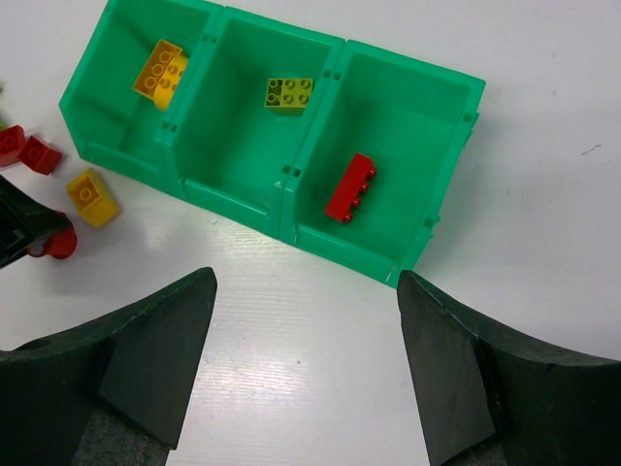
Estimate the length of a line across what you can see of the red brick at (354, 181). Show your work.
Real size ~ 6.4 cm
Edges: (334, 219), (368, 157)
Size in the image = sqrt((368 - 334)**2 + (219 - 157)**2) = 71 px
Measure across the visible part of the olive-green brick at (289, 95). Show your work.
Real size ~ 3.4 cm
Edges: (289, 79), (289, 113)
Size in the image = 113 - 79 = 34 px
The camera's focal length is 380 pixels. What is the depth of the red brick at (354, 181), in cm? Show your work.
Distance = focal length * real size / size in the image = 380 * 6.4 / 71 = 34.3 cm
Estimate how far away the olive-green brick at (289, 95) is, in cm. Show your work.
Distance = focal length * real size / size in the image = 380 * 3.4 / 34 = 38.0 cm
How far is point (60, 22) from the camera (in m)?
0.469
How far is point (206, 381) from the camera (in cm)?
38.0
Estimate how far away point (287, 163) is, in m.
0.313
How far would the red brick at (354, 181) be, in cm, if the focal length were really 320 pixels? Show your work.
Distance = focal length * real size / size in the image = 320 * 6.4 / 71 = 28.8 cm
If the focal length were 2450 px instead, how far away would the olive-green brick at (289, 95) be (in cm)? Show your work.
Distance = focal length * real size / size in the image = 2450 * 3.4 / 34 = 245.0 cm
